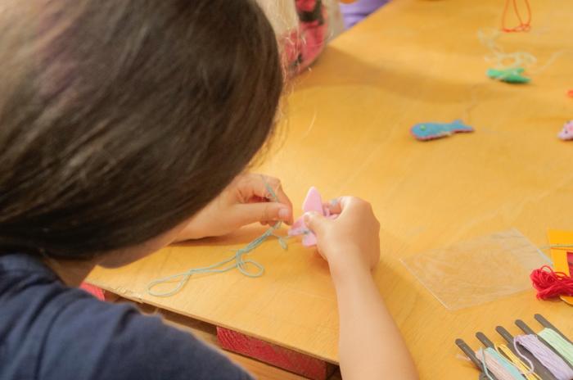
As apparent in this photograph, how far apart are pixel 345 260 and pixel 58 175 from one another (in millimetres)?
452

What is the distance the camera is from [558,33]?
1600 millimetres

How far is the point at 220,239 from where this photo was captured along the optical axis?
1014mm

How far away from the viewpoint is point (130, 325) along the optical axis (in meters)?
0.53

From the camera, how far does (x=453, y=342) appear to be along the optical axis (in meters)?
0.81

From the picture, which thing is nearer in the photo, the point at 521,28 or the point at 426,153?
the point at 426,153

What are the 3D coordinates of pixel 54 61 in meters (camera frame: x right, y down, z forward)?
(-0.17, -0.09, 0.51)

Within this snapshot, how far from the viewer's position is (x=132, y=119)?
1.72 feet

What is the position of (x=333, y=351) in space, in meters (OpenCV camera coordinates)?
(0.05, 0.18, 0.81)

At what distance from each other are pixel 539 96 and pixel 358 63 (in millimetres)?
378

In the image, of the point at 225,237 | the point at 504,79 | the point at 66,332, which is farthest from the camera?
the point at 504,79

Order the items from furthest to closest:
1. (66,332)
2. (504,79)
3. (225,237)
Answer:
1. (504,79)
2. (225,237)
3. (66,332)

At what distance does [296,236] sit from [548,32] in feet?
3.08

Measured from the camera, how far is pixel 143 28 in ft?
1.73

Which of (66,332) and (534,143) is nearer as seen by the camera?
(66,332)

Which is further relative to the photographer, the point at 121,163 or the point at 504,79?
the point at 504,79

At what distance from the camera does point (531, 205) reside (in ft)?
3.38

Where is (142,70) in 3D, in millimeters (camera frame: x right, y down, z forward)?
(-106, -88, 523)

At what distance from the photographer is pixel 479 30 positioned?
1.63m

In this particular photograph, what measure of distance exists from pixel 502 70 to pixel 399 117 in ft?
0.95

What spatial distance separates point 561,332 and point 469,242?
196 mm

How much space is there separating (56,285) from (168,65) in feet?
0.63

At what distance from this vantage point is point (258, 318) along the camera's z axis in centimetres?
87
